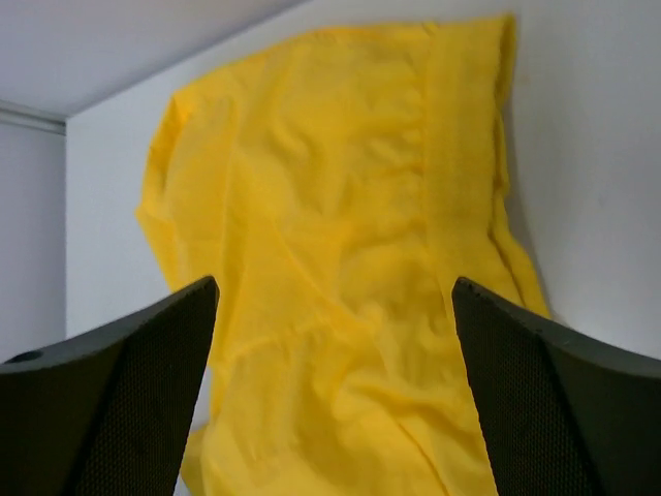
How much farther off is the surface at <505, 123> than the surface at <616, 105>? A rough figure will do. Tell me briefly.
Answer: Looks like 4 centimeters.
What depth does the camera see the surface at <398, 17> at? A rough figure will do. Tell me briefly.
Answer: About 33 centimeters.
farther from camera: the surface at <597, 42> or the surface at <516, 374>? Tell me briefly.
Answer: I'd go with the surface at <597, 42>.
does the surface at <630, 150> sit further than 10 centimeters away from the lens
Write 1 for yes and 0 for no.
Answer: 1
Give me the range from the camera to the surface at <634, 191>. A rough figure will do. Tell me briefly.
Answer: I'd estimate 23 centimeters.
